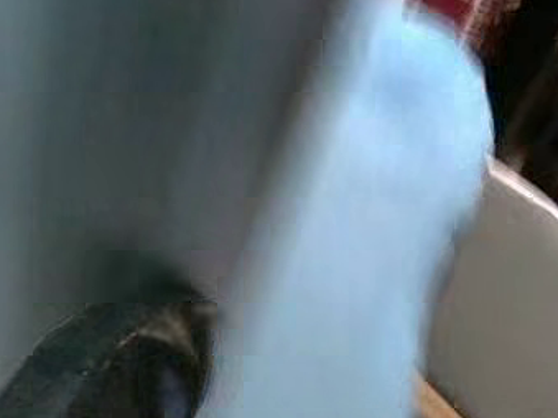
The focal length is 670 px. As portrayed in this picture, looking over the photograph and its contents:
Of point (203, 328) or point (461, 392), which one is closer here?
point (203, 328)

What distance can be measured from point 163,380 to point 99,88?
0.036m

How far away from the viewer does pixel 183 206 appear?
9.2 cm

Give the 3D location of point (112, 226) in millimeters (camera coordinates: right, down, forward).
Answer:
(-22, 3, 91)

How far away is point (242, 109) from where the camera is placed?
8.8cm

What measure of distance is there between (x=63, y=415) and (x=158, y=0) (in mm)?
46

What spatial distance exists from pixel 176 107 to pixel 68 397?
0.122ft

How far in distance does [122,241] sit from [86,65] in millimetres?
24

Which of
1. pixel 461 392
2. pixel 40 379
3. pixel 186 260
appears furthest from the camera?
pixel 461 392

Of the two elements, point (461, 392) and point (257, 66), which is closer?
point (257, 66)

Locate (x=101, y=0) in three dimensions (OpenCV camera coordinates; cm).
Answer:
(-1.9, -2.3, 7.7)

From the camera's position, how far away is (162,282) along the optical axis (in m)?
0.097

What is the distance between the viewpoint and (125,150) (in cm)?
8.6

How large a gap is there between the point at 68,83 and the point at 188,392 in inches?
1.61

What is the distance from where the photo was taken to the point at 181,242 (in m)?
0.095

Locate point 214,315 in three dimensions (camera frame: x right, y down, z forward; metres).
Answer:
(-0.009, 0.015, 0.094)

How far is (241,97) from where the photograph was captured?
0.284 feet

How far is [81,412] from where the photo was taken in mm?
64

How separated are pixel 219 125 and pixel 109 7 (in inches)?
0.75

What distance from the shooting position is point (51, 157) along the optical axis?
0.281 feet

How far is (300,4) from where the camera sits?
0.083 meters

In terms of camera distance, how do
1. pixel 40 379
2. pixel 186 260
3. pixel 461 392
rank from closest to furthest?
pixel 40 379 < pixel 186 260 < pixel 461 392

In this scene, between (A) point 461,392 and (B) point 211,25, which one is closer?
(B) point 211,25
